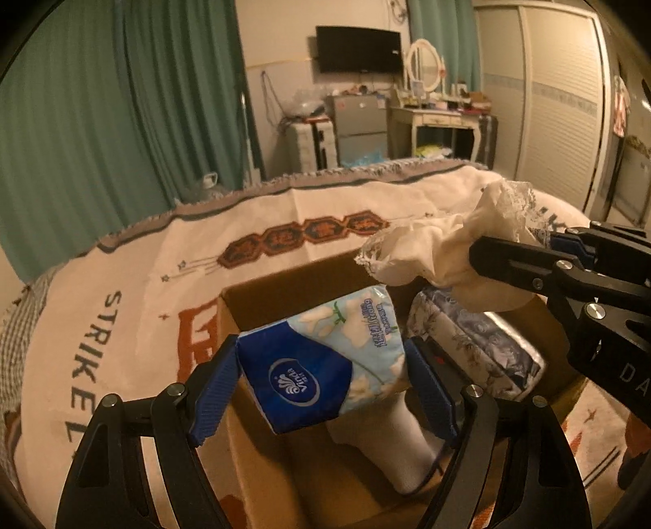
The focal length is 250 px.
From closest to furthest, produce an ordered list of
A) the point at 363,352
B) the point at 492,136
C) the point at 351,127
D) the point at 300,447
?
the point at 363,352
the point at 300,447
the point at 351,127
the point at 492,136

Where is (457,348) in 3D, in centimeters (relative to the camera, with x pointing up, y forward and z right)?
(-5.3, 15.2, 9.5)

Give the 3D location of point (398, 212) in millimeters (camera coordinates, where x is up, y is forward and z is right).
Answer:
(102, 398, 125)

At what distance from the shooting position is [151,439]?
17.1 centimetres

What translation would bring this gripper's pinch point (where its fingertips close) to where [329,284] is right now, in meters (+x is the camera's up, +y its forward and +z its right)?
(0.026, 0.062, 0.005)

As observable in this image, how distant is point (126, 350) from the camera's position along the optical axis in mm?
244

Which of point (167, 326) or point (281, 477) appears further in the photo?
point (167, 326)

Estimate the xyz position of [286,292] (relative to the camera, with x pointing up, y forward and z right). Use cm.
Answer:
(-1.4, 18.4, -2.7)

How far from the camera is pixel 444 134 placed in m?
1.861

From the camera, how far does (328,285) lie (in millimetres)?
192

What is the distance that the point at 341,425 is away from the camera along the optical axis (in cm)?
15.9

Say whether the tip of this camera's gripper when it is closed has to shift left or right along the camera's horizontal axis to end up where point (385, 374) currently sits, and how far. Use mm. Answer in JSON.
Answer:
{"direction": "right", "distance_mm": 27}

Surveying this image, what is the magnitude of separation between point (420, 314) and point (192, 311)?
0.262m

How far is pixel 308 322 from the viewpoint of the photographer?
102mm

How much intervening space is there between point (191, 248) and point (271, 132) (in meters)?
1.720

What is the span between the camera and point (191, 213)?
0.445 meters

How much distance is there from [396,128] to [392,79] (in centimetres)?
47.4

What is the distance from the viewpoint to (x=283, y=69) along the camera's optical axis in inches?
55.46

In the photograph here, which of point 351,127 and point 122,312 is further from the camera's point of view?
point 351,127

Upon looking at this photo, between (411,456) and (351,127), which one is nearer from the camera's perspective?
(411,456)

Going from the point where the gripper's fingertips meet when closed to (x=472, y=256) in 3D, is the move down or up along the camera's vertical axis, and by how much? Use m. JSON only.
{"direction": "up", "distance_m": 0.042}

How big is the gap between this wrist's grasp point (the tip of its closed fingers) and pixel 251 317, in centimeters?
7.6

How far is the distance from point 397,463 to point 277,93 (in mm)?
2081

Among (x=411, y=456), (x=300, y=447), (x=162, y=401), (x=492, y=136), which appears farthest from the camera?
(x=492, y=136)

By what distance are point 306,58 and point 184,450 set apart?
2.142 metres

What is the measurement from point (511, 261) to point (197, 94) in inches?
84.47

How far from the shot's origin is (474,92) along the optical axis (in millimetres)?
1497
